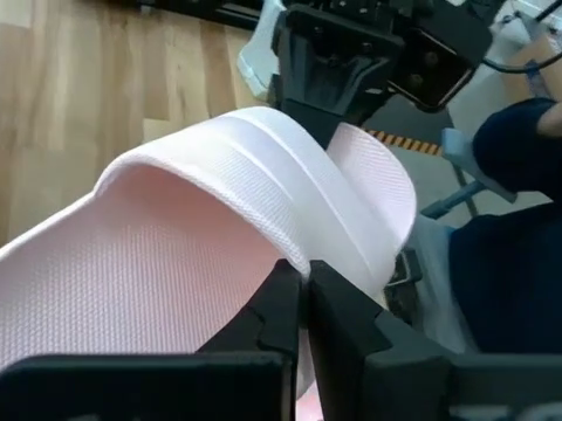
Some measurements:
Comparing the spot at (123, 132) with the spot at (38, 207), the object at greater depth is the spot at (123, 132).
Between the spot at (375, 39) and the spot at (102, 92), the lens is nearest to the spot at (375, 39).
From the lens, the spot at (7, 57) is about 17.4 inches away.
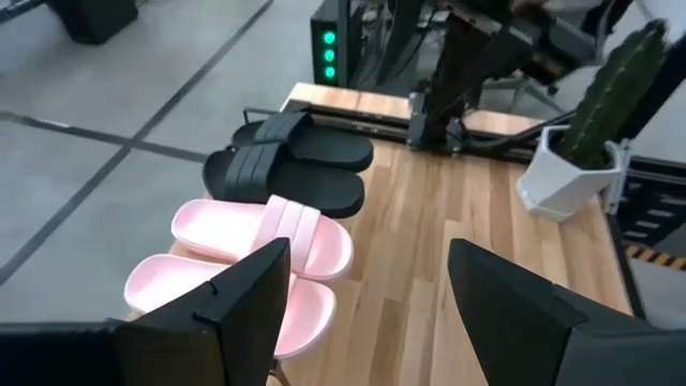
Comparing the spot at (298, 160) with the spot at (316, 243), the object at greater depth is the spot at (298, 160).
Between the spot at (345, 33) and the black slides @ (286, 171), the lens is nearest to the black slides @ (286, 171).
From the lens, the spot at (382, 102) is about 37.8 inches away.
